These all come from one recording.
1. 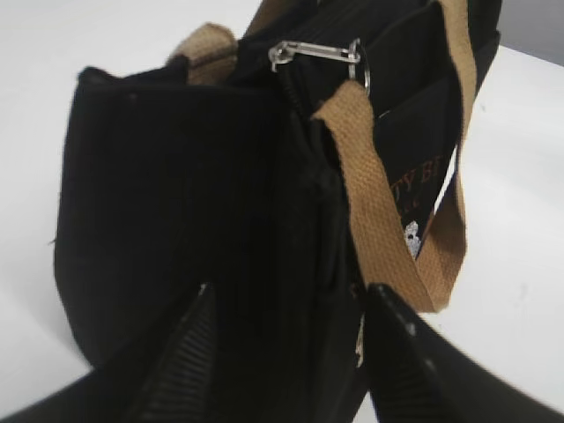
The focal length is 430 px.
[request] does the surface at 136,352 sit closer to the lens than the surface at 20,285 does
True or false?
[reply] true
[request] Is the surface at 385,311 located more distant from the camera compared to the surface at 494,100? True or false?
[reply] false
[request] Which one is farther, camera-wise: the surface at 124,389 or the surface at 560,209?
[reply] the surface at 560,209
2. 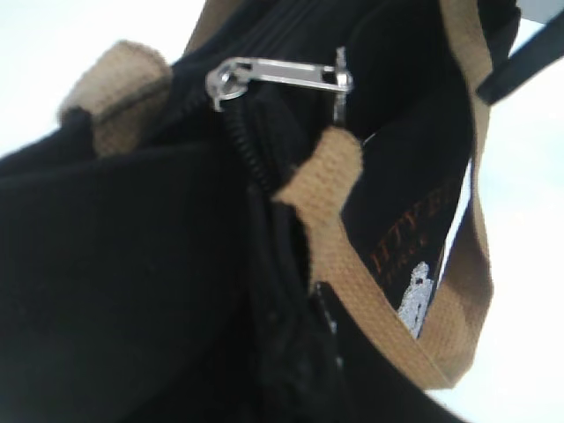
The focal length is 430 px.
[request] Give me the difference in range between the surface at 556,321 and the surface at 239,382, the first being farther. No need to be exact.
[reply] 17 centimeters
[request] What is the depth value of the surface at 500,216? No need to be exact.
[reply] 28 centimeters
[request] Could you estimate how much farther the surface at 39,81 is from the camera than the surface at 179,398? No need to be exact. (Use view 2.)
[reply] 33 centimeters
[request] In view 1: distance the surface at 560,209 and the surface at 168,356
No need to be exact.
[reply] 34 centimeters
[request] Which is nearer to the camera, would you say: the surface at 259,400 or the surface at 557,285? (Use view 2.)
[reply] the surface at 259,400
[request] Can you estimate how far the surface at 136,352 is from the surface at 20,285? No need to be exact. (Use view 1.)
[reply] 23 centimeters
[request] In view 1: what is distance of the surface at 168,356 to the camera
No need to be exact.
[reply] 8 centimeters
